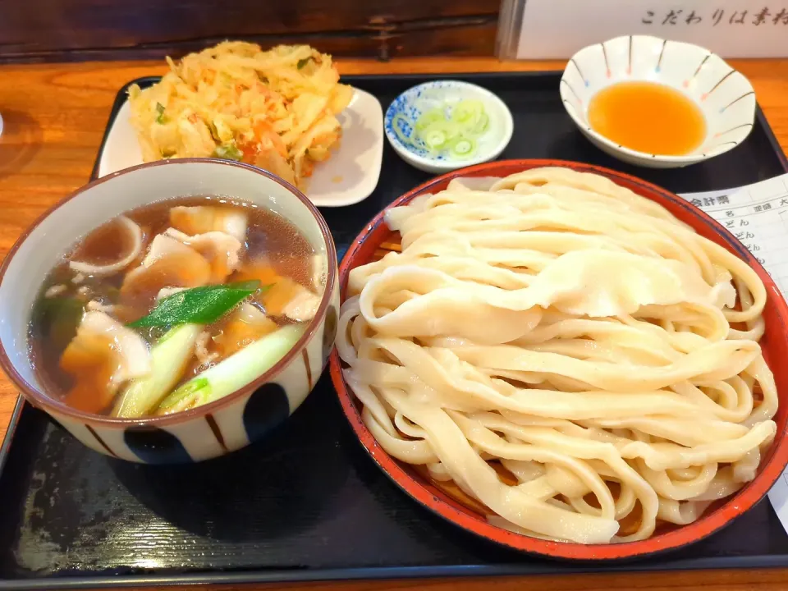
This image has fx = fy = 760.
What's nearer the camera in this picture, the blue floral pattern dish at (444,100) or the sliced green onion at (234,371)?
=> The sliced green onion is closer.
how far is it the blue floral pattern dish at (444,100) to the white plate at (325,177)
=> approx 10.3 cm
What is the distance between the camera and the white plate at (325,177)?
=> Depth: 45.4 cm.
